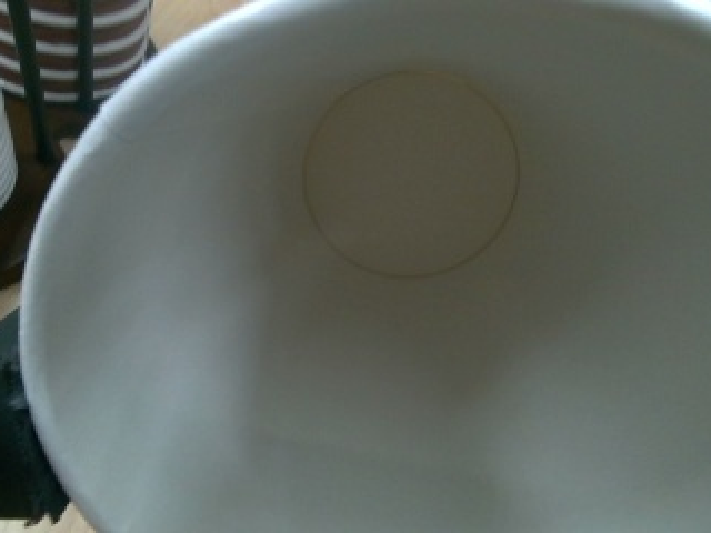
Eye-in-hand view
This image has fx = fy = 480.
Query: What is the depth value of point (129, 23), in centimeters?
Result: 22
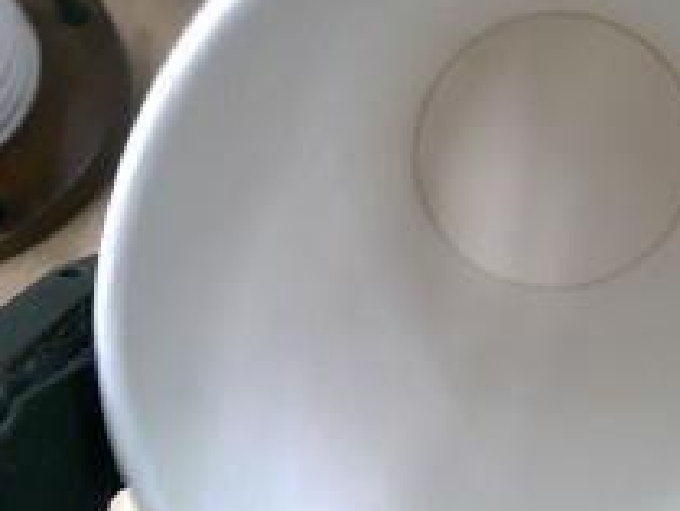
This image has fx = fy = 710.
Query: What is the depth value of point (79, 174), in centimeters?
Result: 21
